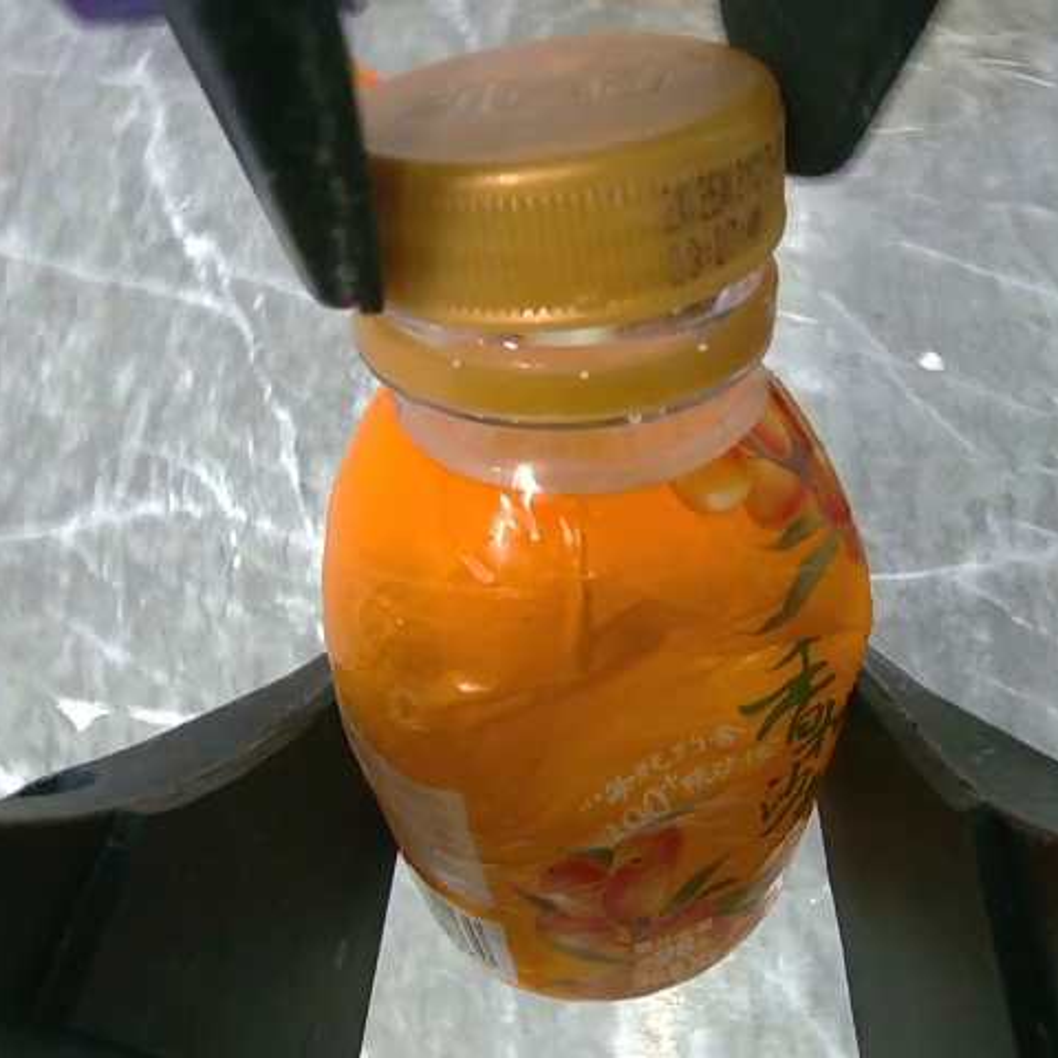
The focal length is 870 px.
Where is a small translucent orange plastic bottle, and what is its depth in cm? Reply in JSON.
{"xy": [598, 578], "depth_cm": 8.0}
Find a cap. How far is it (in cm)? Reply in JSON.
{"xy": [567, 181], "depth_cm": 5.9}
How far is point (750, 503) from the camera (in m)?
0.084
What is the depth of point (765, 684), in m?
0.096
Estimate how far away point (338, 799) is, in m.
0.104
